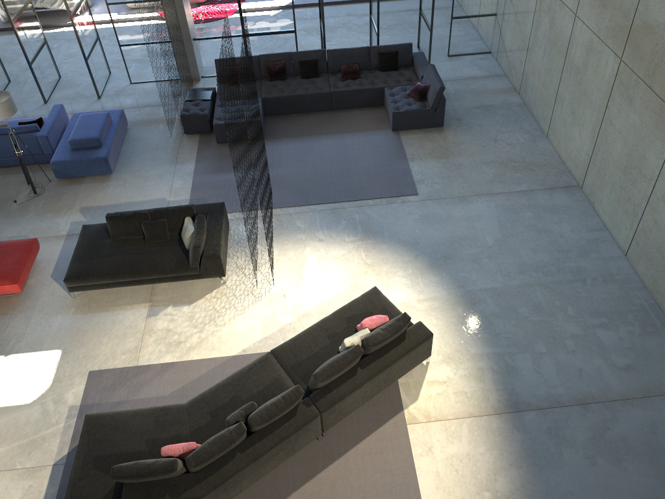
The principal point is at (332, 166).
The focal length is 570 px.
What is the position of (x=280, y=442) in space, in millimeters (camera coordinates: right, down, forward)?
(-500, 2669, 5516)

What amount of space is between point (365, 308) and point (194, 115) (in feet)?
17.1

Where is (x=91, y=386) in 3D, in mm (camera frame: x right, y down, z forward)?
(-2814, 2573, 6648)

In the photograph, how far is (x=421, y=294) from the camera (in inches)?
295

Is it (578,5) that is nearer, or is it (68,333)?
(68,333)

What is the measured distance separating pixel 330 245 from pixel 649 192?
4.23 metres

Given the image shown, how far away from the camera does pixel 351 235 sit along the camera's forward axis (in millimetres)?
8372

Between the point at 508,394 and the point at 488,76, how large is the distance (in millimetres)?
7020

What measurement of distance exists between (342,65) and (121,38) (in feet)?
14.8

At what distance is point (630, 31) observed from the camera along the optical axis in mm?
7245

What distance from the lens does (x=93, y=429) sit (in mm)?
5833

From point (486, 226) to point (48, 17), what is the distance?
41.1 ft

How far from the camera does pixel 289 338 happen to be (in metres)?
7.05

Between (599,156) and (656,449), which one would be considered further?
(599,156)

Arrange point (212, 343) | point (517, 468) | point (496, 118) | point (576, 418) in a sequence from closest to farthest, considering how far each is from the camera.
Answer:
point (517, 468) < point (576, 418) < point (212, 343) < point (496, 118)

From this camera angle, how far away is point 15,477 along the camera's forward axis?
5.90m

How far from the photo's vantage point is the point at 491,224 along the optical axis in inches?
331

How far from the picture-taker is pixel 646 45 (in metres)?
6.92

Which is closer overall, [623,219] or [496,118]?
[623,219]

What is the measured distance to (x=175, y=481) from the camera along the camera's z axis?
17.2 ft

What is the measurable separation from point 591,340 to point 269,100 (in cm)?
664

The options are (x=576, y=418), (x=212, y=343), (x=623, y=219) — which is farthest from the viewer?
(x=623, y=219)

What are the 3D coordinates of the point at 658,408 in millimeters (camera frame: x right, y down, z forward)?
(3522, 2618, 6163)
